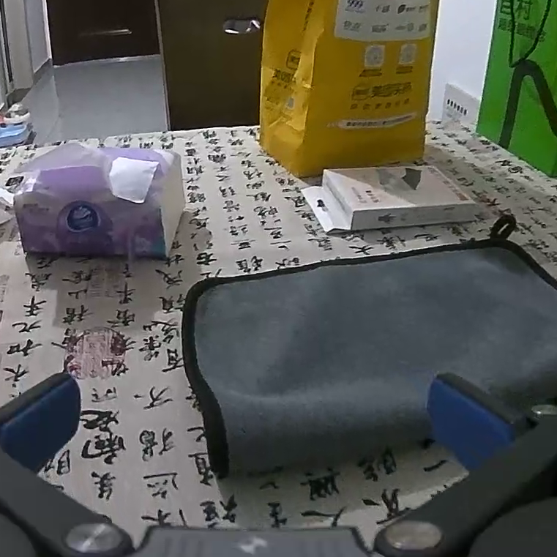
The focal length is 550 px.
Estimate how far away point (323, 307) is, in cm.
38.0
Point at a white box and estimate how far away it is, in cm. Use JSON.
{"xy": [394, 199], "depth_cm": 50.4}
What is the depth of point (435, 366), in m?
0.32
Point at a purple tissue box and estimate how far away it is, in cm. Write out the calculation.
Pixel: (101, 210)
Endpoints: (97, 256), (100, 147)
Apparent span = √((100 − 97)² + (256 − 147)²) = 109 px
True span ≈ 9.3 cm
Distance from the camera = focal length × true span ÷ apparent span = 550 × 9.3 ÷ 109 = 46.9 cm
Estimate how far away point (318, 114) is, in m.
0.56
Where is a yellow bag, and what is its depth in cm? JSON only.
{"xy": [350, 31], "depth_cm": 50.8}
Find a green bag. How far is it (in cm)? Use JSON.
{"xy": [551, 56], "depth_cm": 58.2}
